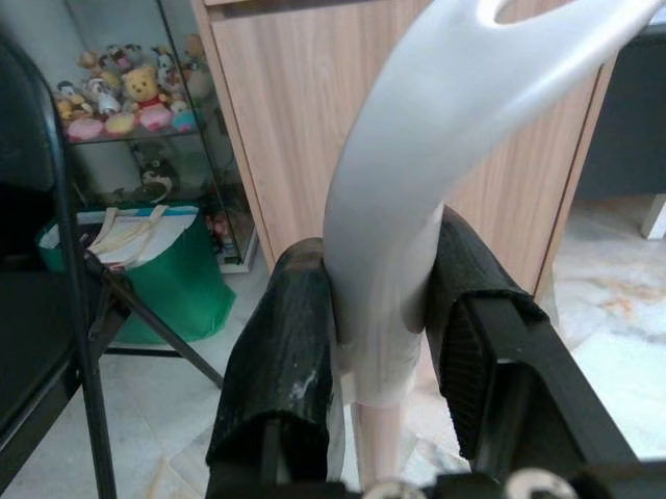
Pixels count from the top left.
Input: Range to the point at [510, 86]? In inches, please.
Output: 2.7 in.
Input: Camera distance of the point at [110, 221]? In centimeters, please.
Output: 99.3 cm.
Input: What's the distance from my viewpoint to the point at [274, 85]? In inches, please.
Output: 24.5 in.
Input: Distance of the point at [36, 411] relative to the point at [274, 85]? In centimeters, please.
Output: 51.0 cm.
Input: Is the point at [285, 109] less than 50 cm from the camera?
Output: No.
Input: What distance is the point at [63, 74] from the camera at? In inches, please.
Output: 41.0 in.
